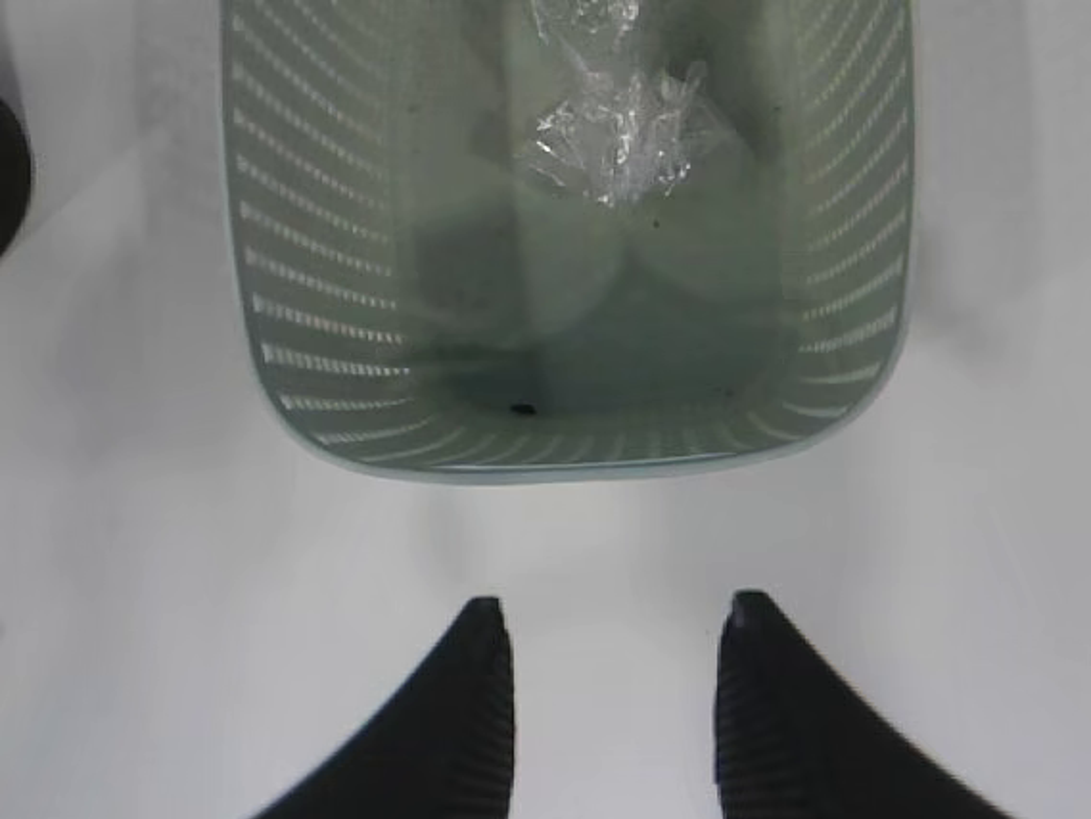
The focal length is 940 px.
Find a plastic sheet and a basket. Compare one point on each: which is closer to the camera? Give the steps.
Plastic sheet: pixel (614, 125), depth ≈ 26.4 cm
Basket: pixel (578, 459), depth ≈ 21.6 cm
Compare the depths: 21.6 < 26.4
Answer: basket
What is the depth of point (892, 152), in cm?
21.8
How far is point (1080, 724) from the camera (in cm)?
27.8
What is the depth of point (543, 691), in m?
0.290
